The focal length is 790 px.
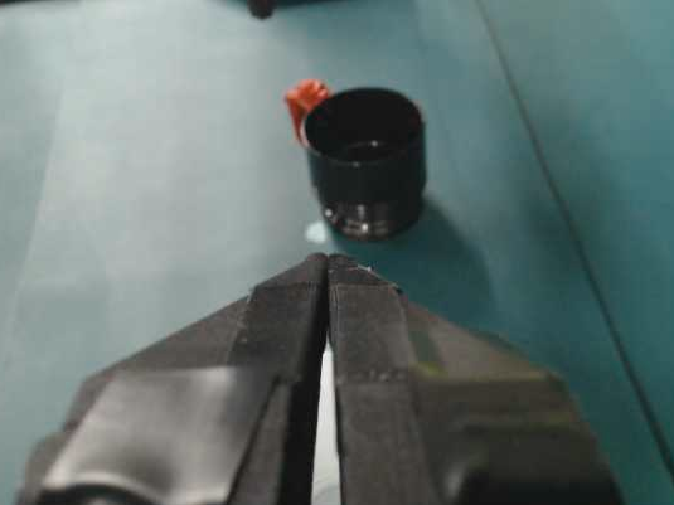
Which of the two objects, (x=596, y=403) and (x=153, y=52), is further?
(x=153, y=52)

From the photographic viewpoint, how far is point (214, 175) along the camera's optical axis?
1.867ft

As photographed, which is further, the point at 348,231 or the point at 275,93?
the point at 275,93

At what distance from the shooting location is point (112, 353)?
0.460 metres

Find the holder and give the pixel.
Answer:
(367, 159)

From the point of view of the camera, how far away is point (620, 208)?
1.624 feet

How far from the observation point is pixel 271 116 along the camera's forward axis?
613mm

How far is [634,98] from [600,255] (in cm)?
17.0

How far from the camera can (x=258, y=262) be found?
498mm

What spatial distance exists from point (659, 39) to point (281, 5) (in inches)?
13.27

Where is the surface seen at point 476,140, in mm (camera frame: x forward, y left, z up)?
(561, -99, 80)

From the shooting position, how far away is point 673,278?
17.62 inches

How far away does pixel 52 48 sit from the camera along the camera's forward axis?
0.739 m

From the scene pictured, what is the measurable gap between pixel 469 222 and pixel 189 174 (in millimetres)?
207

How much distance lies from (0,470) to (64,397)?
51 millimetres

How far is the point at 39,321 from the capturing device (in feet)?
1.592

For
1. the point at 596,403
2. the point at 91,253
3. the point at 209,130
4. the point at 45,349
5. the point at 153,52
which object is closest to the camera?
the point at 596,403

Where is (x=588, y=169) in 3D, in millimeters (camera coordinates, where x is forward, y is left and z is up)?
(525, -169, 56)
